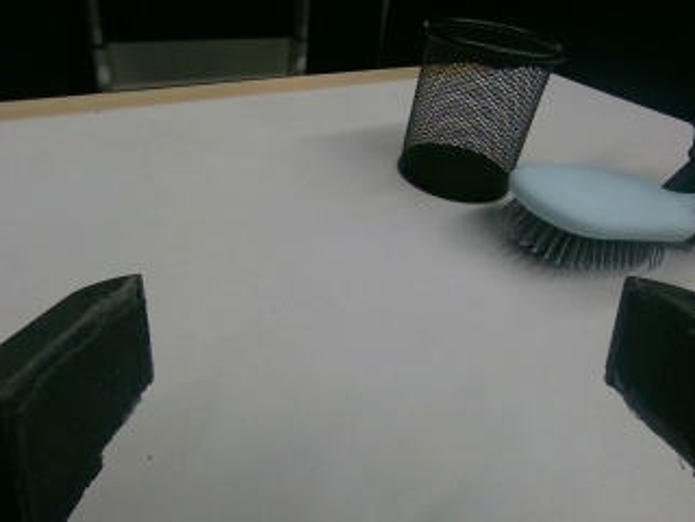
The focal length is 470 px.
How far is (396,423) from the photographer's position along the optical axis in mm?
175

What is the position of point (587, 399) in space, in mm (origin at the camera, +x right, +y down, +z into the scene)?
(100, 58, 198)

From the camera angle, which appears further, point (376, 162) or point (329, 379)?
point (376, 162)

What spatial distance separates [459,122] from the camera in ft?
0.973

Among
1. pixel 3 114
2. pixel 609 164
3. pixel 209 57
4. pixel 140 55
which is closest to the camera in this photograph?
pixel 3 114

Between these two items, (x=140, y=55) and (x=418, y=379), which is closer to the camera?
(x=418, y=379)

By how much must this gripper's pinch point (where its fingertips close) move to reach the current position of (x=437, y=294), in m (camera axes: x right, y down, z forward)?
(0.038, 0.011, 0.127)

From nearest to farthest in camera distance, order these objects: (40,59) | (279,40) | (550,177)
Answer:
(550,177)
(40,59)
(279,40)

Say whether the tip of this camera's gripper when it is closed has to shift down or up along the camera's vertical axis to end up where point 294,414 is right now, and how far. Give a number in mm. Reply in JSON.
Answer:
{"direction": "down", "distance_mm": 49}

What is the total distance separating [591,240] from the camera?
0.904 ft

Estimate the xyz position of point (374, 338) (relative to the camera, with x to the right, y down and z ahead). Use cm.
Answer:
(1.2, 3.4, 20.8)

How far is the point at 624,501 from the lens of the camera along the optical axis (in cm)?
16.4

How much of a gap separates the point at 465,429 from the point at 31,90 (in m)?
1.340

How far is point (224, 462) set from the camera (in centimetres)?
15.3

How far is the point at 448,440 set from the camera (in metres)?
0.172

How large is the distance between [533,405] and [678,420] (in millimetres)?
124

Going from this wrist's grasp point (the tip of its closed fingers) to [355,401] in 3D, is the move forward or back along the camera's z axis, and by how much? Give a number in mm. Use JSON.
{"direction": "forward", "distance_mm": 67}

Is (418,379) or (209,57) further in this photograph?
(209,57)

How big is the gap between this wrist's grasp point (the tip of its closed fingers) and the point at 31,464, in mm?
76

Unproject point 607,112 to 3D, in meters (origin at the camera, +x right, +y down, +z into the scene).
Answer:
(0.302, -0.174, 0.552)

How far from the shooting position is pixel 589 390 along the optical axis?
7.96 inches

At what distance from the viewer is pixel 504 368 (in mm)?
206

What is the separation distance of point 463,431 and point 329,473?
0.178ft

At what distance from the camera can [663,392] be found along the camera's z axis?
0.076m

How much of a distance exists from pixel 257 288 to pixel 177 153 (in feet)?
0.494

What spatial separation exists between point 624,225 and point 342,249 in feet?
0.494

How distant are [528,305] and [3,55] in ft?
4.213
